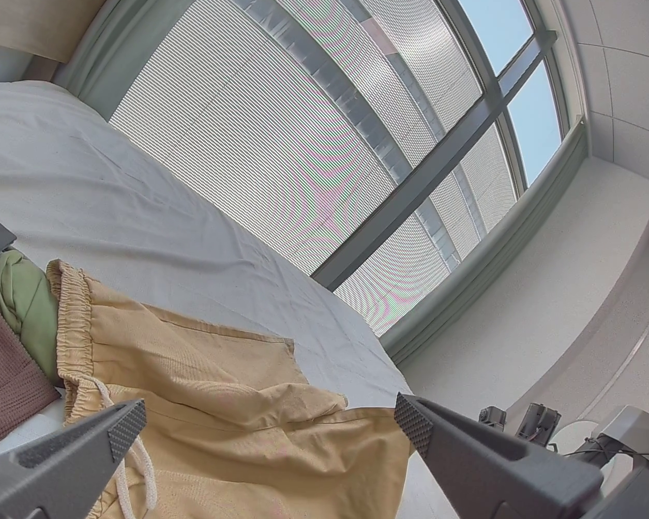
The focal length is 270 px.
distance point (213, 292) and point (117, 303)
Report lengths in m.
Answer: Somewhere around 0.291 meters.
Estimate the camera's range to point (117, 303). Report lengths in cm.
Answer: About 19.7 centimeters from the camera.
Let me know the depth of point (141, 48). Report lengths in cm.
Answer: Estimated at 62.9 centimeters.
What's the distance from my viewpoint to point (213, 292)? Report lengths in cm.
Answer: About 48.6 centimeters from the camera.
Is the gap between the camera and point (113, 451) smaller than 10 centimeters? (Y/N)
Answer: Y
